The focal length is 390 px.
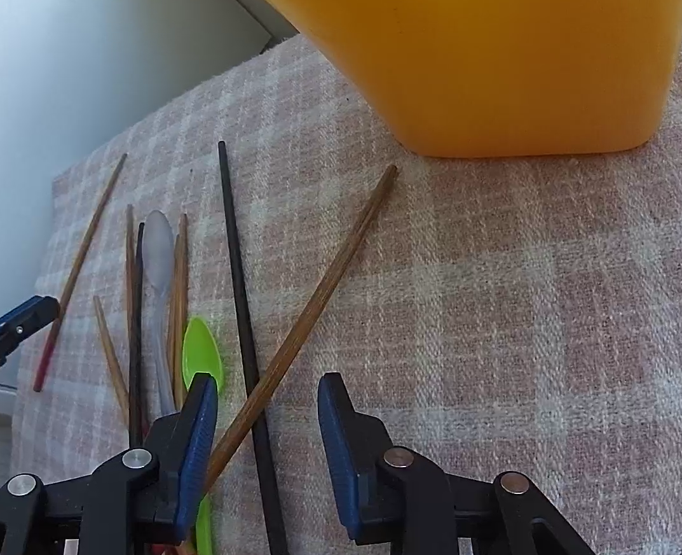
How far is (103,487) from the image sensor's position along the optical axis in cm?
5.8

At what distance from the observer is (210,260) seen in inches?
7.47

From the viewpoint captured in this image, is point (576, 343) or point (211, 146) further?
point (211, 146)

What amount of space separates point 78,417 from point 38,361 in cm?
11.0

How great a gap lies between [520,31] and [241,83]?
0.205 m

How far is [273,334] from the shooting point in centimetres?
15.7

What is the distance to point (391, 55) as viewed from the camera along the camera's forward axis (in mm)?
92

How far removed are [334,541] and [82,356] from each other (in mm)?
217

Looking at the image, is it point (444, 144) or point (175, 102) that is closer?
point (444, 144)

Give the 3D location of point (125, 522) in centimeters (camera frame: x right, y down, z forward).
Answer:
(-3.6, 4.4, 5.1)

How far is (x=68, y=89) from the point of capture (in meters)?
0.317

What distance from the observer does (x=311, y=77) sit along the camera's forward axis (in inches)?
7.77

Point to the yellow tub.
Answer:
(497, 6)

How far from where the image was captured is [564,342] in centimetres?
10.4

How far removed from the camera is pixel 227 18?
42.6 centimetres

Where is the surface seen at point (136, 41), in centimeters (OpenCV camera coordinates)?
(-22.5, -28.4, 35.3)

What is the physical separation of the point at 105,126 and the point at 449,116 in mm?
416

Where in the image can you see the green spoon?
(202,362)

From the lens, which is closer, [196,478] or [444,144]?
[196,478]
